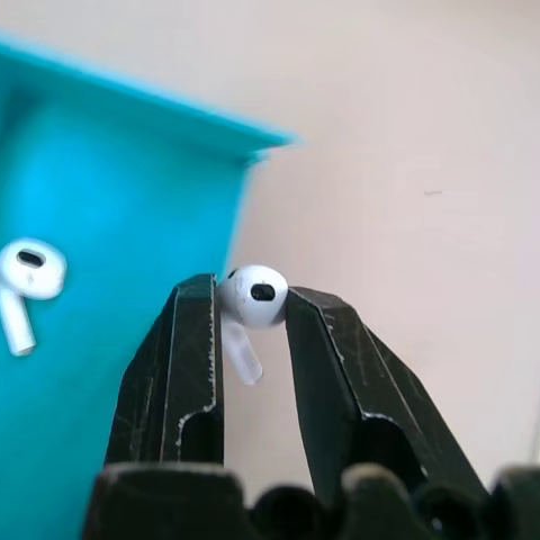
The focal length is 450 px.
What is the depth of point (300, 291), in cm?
9.6
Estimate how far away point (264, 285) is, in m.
0.098
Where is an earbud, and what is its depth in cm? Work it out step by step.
Position in the image: (29, 269)
Opposite edges: (3, 327), (44, 243)
Apparent size = √((44 - 3)² + (327 - 243)²) = 93 px
Actual size ≈ 2.5 cm
Distance = focal length · actual size / apparent size = 450 · 2.5 / 93 = 12.1 cm
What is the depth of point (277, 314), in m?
0.098
